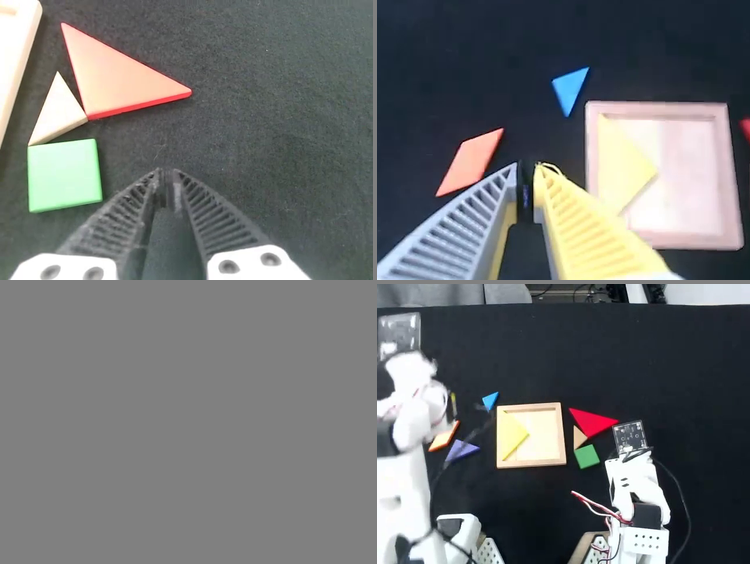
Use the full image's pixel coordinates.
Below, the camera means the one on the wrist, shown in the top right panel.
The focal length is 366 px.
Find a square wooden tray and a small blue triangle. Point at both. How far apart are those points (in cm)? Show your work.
Square wooden tray: pixel (658, 110), depth ≈ 31.8 cm
Small blue triangle: pixel (570, 88), depth ≈ 32.4 cm
Gap across the image ≈ 7.8 cm
Depth gap = 32.4 - 31.8 = 0.6 cm
Distance = sqrt(gap across the image^2 + depth gap^2) = sqrt(7.8^2 + 0.6^2) = 7.8 cm
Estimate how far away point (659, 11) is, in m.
0.342
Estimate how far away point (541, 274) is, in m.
0.296
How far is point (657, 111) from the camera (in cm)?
31.8
